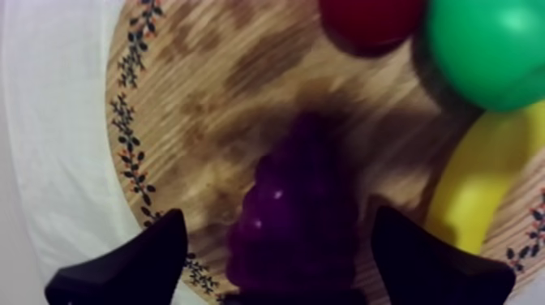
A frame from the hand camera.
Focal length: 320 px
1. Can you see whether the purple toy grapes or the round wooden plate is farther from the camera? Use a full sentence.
In terms of distance to the camera, between the purple toy grapes and the round wooden plate the larger belongs to the round wooden plate.
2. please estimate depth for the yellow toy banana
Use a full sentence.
The camera is separated from the yellow toy banana by 11.8 cm.
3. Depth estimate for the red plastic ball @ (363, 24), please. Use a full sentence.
The distance from the camera to the red plastic ball @ (363, 24) is 12.3 cm.
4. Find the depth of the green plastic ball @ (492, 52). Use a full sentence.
From where the picture was taken, the green plastic ball @ (492, 52) is about 8.9 cm away.
